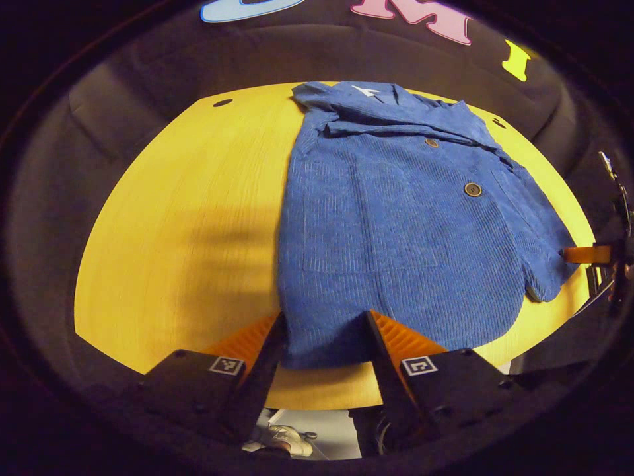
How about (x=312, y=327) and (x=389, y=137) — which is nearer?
(x=312, y=327)

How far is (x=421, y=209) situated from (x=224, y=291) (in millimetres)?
202

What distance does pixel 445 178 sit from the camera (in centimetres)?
21.2

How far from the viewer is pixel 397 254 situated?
167 mm

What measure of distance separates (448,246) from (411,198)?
0.069 meters

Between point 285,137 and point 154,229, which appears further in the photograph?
point 285,137

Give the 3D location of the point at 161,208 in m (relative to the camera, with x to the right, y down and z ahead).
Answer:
(-0.196, -0.044, 0.211)

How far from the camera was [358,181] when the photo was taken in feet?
0.687

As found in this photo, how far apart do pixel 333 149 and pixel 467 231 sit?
18.7 cm

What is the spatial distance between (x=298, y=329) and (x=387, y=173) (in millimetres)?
197

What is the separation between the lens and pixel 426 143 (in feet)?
0.825

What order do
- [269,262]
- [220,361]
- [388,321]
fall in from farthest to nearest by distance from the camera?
[269,262] > [388,321] > [220,361]

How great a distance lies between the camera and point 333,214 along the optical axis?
189mm

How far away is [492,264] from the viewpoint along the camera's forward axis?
0.152m

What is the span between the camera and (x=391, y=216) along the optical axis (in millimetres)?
187

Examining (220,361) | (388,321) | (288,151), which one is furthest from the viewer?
(288,151)

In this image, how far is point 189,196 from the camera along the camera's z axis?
8.48 inches

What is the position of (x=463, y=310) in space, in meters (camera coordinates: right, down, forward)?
(0.122, 0.068, 0.135)

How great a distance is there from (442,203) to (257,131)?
0.284m

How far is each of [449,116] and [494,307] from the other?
1.334 feet

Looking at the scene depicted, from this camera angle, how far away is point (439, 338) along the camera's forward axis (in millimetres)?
126

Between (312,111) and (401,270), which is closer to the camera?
(401,270)

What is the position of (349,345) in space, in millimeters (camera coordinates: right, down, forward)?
(22, 86, 130)
